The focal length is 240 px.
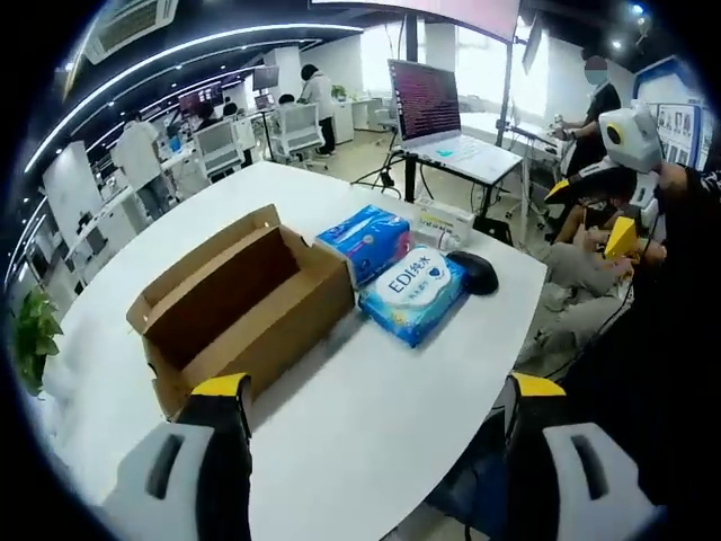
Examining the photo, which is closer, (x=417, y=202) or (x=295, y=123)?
(x=417, y=202)

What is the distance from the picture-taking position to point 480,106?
2838 mm

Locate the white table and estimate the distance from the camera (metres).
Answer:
(372, 417), 0.238 metres

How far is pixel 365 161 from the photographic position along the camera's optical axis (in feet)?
9.31

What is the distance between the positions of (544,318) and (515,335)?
1046 mm

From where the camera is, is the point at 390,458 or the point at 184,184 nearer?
the point at 390,458

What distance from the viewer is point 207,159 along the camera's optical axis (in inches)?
70.76

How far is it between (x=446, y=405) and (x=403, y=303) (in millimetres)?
135

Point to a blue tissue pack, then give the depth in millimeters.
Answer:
[366,240], 363 millimeters

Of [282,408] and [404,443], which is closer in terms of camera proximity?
[404,443]

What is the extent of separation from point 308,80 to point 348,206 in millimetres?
2930

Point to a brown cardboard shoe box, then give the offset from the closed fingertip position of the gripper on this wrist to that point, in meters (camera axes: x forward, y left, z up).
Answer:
[237, 310], offset (0.214, 0.221, -0.008)

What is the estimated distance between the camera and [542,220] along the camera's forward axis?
5.747ft

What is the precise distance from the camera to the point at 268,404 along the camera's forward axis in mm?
246

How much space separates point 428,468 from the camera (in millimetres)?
190

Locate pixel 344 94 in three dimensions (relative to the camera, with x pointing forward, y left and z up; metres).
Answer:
(3.363, 0.544, 3.247)

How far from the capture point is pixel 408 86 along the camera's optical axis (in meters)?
0.46

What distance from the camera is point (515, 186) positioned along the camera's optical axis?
196.3cm

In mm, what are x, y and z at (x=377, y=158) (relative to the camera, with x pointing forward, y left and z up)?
(2910, -48, 1546)

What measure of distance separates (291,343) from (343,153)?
135.12 inches
